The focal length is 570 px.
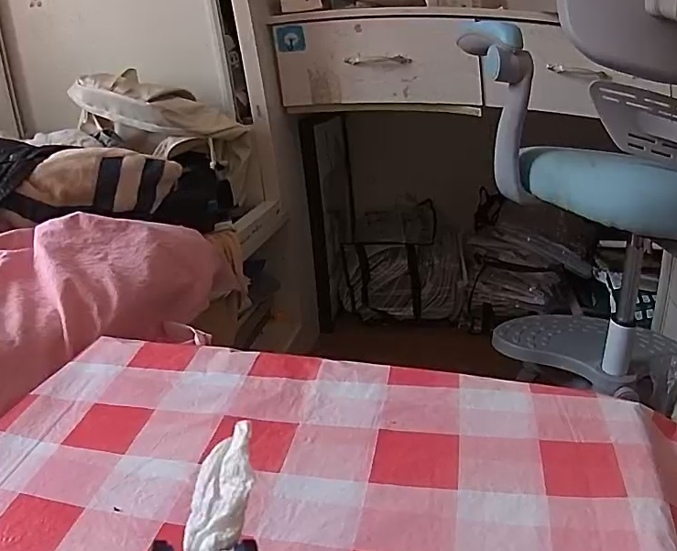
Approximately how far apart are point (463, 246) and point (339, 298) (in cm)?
36.0

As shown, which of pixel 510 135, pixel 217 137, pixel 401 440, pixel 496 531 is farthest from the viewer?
pixel 217 137

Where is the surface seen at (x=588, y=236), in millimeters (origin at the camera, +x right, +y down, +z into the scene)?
(695, -142, 1463)

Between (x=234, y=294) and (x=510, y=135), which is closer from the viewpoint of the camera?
(x=510, y=135)

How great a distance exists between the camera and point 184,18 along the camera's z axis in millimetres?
1084

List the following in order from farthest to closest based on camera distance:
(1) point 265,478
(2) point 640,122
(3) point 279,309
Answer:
1. (3) point 279,309
2. (2) point 640,122
3. (1) point 265,478

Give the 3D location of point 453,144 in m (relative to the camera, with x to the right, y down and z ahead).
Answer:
(0.344, -0.390, 1.602)

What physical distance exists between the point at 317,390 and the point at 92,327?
0.845ft

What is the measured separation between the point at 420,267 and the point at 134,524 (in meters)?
1.207

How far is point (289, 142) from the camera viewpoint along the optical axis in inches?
47.90

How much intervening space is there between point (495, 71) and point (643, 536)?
22.25 inches

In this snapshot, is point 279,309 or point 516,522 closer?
point 516,522

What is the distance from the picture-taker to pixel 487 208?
152.6 centimetres

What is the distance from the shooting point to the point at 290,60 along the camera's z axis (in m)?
1.119

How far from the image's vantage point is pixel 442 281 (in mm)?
1435

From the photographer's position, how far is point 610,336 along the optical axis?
86.2 centimetres

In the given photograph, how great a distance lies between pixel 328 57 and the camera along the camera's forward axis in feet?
3.613

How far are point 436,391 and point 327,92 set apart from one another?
2.808 feet

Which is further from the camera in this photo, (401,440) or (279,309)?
(279,309)

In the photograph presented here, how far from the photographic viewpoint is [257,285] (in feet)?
3.693

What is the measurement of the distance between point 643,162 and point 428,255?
85.2cm

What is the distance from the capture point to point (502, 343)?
1.011m

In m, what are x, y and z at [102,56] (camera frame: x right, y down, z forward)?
(-0.493, -0.529, 1.148)
